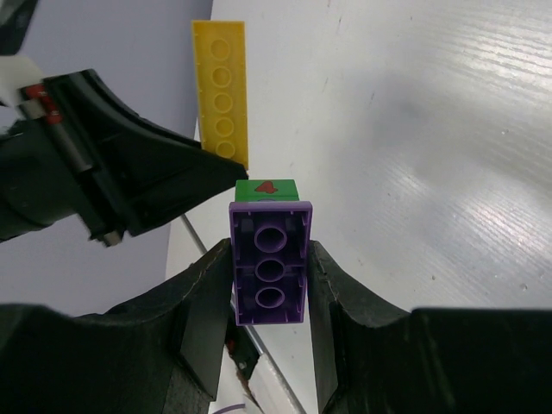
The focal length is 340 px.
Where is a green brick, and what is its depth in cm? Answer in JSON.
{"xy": [250, 190], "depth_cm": 15.0}
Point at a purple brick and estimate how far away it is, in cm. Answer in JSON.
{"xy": [271, 230], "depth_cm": 14.2}
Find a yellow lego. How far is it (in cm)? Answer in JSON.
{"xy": [219, 40], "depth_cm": 19.9}
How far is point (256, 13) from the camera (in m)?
0.425
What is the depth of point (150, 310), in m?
0.073
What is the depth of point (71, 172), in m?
0.182
